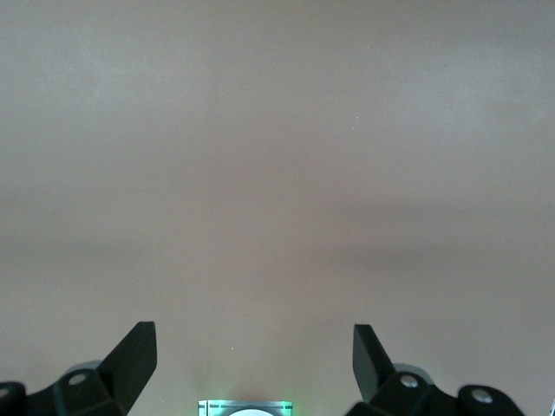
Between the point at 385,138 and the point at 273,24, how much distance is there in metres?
0.260

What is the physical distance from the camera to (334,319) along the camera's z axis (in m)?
0.655

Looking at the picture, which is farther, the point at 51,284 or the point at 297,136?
the point at 51,284

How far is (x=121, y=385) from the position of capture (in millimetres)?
117

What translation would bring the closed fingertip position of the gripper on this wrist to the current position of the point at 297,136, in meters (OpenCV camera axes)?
(0.040, -0.183, 0.405)

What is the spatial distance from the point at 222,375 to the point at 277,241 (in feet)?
1.015

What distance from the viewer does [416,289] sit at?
0.646 meters

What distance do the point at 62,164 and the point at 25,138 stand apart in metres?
0.069

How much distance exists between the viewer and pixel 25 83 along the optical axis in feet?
1.749

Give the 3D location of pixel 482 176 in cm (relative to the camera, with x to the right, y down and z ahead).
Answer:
(36.3, -5.9, 59.6)

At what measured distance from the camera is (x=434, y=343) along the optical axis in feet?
2.220

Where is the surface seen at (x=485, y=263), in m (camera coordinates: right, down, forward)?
(0.394, 0.105, 0.638)

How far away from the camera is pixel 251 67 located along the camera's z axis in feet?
1.770

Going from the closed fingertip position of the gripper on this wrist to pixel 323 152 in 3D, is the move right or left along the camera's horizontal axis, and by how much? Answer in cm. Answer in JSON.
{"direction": "right", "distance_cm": 8.7}

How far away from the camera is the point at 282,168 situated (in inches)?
22.86

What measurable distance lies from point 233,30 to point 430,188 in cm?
42.7

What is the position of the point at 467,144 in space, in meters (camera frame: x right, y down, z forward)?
(0.328, -0.114, 0.581)

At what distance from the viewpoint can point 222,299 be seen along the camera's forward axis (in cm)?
63.6

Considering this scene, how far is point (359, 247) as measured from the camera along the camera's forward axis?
0.620 m

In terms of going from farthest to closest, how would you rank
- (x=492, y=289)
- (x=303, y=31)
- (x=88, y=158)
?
(x=492, y=289) > (x=88, y=158) > (x=303, y=31)

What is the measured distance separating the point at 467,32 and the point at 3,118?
30.28 inches

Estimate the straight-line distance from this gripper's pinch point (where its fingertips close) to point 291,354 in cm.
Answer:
55.9

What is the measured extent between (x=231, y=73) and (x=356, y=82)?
0.672 ft

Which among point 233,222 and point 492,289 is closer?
point 233,222

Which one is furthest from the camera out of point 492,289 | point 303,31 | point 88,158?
point 492,289

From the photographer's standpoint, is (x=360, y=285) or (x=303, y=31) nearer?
(x=303, y=31)

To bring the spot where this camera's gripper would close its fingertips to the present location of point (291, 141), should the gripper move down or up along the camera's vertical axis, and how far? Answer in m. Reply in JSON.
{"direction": "up", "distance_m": 0.175}
